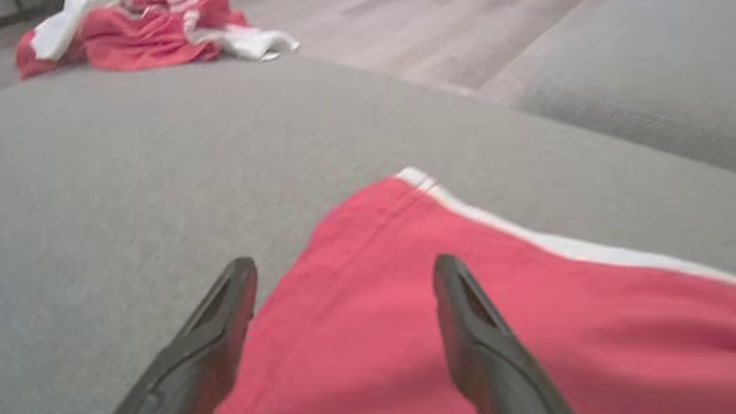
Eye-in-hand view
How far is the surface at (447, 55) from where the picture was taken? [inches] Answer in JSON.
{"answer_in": 56.8}
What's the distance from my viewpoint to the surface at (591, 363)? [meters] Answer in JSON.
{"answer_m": 0.118}
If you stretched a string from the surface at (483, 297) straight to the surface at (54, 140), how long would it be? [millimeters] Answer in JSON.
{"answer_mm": 353}
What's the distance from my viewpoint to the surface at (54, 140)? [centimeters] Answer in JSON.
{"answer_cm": 31.9}
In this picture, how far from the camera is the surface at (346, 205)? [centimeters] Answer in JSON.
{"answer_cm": 17.8}
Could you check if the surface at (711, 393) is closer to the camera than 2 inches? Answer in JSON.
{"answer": false}
